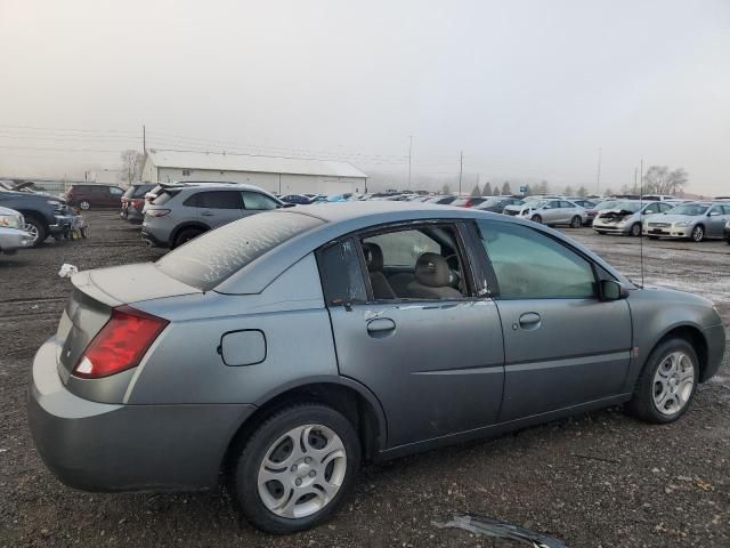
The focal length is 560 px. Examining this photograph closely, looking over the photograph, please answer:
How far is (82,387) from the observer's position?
239 centimetres

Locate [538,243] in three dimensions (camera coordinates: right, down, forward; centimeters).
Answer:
(113, -20, 362)

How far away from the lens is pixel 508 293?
331 cm

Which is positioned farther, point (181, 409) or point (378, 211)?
point (378, 211)

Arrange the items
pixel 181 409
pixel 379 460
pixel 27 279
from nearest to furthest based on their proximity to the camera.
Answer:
pixel 181 409, pixel 379 460, pixel 27 279

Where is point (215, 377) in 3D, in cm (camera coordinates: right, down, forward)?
(-65, 45, 243)

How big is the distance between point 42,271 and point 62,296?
260cm

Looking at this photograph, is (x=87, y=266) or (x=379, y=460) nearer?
(x=379, y=460)

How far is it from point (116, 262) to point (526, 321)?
10.2 meters

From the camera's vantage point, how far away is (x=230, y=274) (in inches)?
109

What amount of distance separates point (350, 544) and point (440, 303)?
129 centimetres

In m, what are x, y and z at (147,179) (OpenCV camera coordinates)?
(-30.22, -13.09, 77.69)

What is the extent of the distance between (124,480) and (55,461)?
0.98 ft

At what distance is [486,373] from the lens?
3.14 meters

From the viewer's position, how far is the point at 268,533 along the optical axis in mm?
2684

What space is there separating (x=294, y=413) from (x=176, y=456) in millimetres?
543

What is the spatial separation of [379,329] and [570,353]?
4.54ft

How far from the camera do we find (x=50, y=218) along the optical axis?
1329cm

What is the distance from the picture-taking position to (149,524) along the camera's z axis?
9.08 feet

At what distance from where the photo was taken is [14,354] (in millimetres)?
5195

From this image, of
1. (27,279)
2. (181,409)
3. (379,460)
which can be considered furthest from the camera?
(27,279)

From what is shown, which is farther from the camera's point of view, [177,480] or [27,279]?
[27,279]

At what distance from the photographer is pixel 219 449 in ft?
8.19
